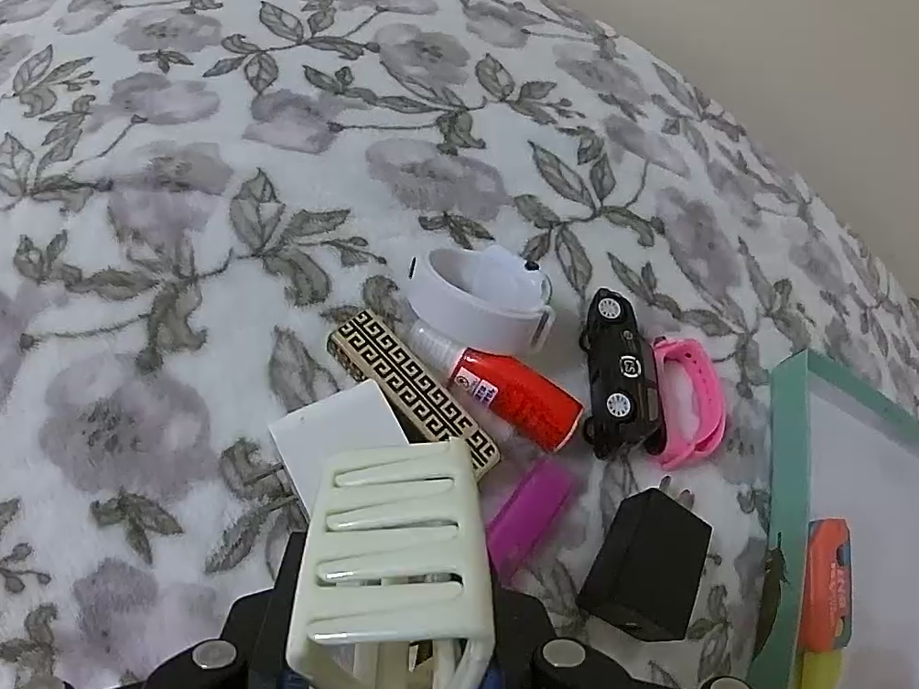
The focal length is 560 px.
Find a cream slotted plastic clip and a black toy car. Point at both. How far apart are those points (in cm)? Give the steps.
Cream slotted plastic clip: at (394, 563), depth: about 8.5 cm
Black toy car: at (619, 352), depth: about 21.3 cm
Gap in the image plane: about 10.5 cm
Depth gap = 21.3 - 8.5 = 12.8 cm
Distance = sqrt(gap in the image plane^2 + depth gap^2) = sqrt(10.5^2 + 12.8^2) = 16.6 cm
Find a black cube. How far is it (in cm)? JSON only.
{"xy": [644, 575], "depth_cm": 18.7}
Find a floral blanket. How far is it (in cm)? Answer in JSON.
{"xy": [14, 282], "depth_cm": 21.3}
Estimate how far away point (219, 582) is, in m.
0.189
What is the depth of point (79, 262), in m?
0.222
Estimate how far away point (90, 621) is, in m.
0.174
